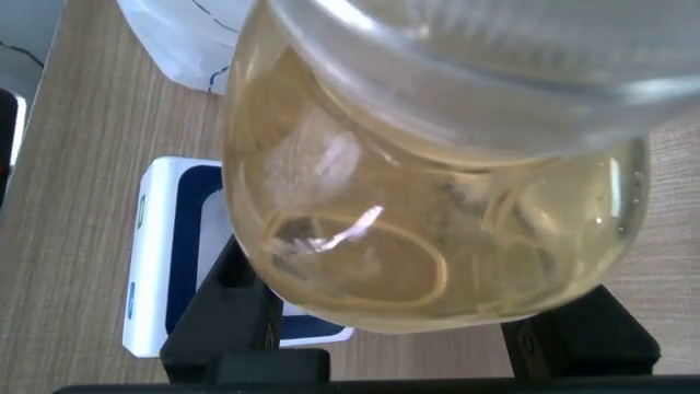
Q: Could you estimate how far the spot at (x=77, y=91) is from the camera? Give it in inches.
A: 7.9 in.
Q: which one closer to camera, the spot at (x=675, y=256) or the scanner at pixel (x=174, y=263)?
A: The scanner at pixel (x=174, y=263).
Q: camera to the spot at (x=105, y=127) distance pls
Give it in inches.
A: 8.1 in.
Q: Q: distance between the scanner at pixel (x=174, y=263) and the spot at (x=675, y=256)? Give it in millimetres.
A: 396 mm.
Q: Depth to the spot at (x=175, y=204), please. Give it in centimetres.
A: 16.8 cm.
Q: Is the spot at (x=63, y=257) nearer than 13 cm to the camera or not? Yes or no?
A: No.
